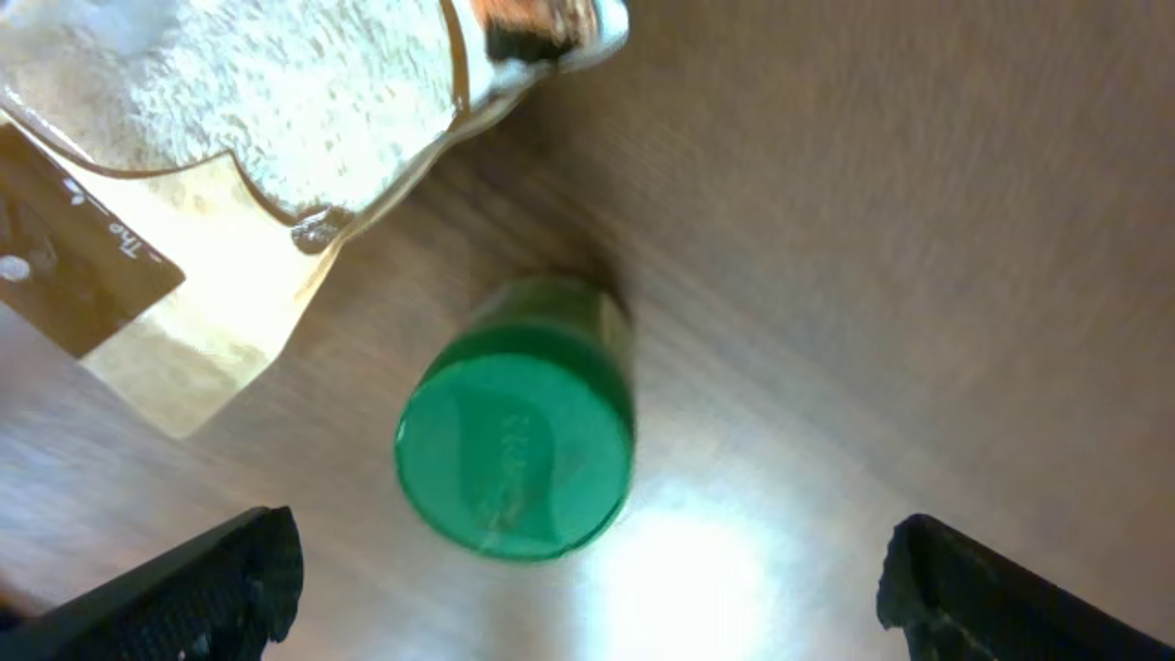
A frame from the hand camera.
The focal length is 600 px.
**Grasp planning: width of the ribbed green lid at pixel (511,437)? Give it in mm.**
A grasp on the ribbed green lid at pixel (511,437) requires a jaw opening of about 62 millimeters.

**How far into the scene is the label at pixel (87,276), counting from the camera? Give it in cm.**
From the viewpoint of this photo, the label at pixel (87,276) is 21.3 centimeters away.

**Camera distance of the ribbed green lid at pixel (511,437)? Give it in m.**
The camera is separated from the ribbed green lid at pixel (511,437) by 0.157 meters.

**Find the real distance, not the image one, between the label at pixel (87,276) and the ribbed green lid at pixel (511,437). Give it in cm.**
The Euclidean distance from the label at pixel (87,276) to the ribbed green lid at pixel (511,437) measures 17.6 centimeters.

